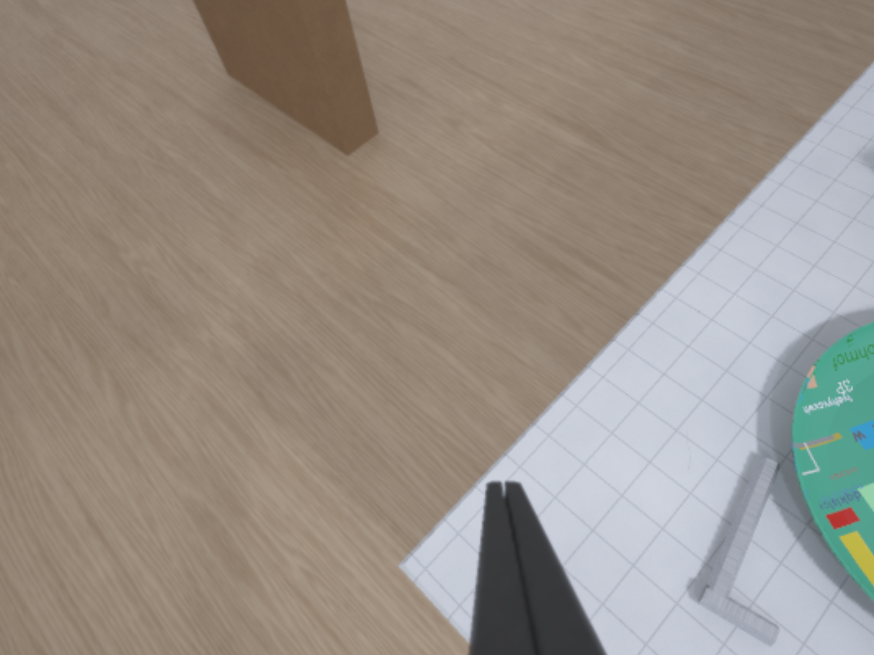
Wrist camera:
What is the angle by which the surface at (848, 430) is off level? 0°
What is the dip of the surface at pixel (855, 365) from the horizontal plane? 25°
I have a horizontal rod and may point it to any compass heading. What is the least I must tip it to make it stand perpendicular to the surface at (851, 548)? 66°
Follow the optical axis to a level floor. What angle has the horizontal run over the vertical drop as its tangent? 32°
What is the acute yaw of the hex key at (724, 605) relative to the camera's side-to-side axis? 56°
